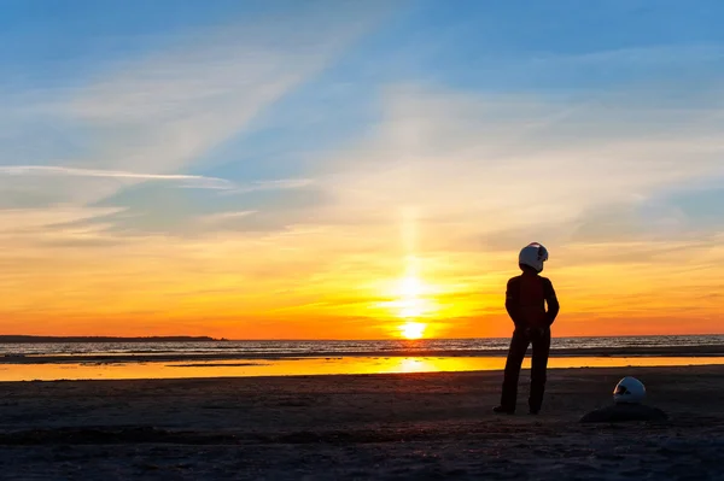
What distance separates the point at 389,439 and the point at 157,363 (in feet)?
120

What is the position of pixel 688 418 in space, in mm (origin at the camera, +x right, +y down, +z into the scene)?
(4466, 2444, 11344)

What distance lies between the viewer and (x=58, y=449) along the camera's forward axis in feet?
27.6

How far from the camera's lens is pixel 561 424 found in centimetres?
1072

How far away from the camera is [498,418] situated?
40.9 feet

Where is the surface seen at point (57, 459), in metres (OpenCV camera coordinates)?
(-2.81, 2.03, 7.66)

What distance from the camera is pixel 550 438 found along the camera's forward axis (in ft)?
27.8

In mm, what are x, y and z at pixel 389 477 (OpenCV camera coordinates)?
(207, 1817, 6336)

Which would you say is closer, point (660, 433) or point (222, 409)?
point (660, 433)

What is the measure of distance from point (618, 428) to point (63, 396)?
456 inches

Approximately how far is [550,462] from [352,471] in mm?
1594

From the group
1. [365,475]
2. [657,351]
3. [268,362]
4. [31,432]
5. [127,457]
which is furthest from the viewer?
[657,351]

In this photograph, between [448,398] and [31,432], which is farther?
[448,398]

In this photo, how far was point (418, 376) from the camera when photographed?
22094 mm

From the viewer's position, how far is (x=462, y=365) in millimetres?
35812

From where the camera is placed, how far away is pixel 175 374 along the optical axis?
101 feet

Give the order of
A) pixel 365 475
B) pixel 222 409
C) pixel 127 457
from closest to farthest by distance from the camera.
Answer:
pixel 365 475
pixel 127 457
pixel 222 409

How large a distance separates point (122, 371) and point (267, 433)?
24.6 m

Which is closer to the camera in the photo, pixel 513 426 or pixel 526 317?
pixel 513 426

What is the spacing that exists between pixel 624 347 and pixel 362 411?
66009 mm

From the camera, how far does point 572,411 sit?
13.9m

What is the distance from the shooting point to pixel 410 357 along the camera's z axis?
48781 millimetres

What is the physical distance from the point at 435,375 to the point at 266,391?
21.0ft
